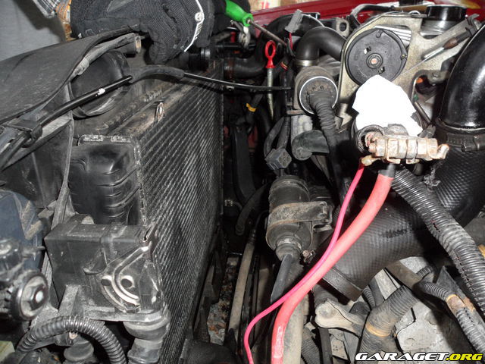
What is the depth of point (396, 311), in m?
0.460
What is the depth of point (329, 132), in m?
0.552
